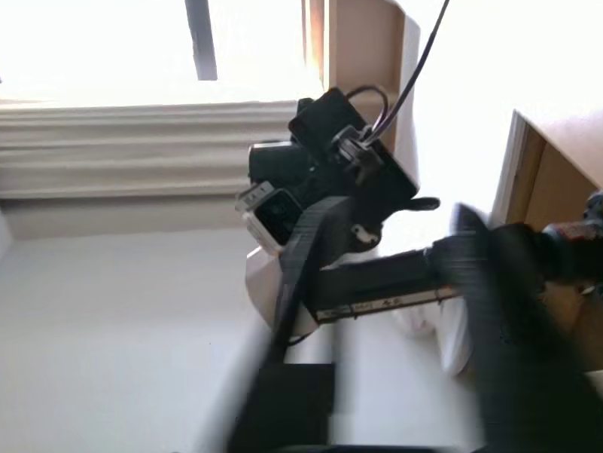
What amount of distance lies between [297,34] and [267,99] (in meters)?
0.392

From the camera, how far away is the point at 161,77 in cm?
275.3

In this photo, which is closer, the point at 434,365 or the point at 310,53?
the point at 434,365

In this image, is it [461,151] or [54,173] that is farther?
[54,173]

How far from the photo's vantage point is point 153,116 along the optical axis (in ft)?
8.585

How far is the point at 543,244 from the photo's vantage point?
61.1 centimetres

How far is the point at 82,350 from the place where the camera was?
2.167 meters

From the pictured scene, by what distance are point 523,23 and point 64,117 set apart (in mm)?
2469

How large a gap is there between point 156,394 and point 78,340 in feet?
1.653

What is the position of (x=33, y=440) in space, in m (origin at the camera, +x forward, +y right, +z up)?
(1.809, -0.938, -0.755)

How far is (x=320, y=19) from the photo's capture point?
2453mm

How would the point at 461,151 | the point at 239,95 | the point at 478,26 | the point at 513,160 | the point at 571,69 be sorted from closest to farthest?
the point at 571,69 < the point at 478,26 < the point at 513,160 < the point at 461,151 < the point at 239,95

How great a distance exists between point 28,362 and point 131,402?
518 mm

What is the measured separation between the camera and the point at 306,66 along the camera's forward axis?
2704 mm

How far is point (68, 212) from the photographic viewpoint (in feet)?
9.364

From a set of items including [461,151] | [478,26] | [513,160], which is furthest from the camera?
[461,151]

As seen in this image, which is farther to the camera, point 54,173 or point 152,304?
point 54,173

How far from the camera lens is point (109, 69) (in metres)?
2.724

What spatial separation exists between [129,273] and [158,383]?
0.780 metres

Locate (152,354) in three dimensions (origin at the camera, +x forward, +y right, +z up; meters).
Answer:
(2.126, -0.623, -0.542)

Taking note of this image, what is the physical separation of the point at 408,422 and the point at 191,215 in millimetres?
1762

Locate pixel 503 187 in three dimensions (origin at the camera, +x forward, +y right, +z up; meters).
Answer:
(1.238, 0.536, 0.105)

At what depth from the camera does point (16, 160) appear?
2683mm
